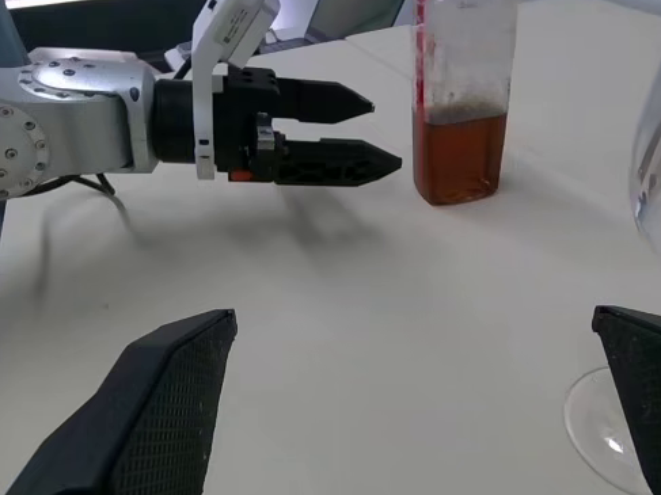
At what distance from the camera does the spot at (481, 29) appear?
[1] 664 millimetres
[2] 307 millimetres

[2] 307 millimetres

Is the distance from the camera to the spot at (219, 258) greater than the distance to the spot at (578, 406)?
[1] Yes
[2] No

[1] Yes

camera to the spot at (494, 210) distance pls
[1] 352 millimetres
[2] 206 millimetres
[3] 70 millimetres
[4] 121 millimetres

[1] 352 millimetres

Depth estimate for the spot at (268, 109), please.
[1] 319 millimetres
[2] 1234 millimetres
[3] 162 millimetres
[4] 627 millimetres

[1] 319 millimetres

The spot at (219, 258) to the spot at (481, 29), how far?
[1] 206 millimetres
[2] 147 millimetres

[1] 206 millimetres

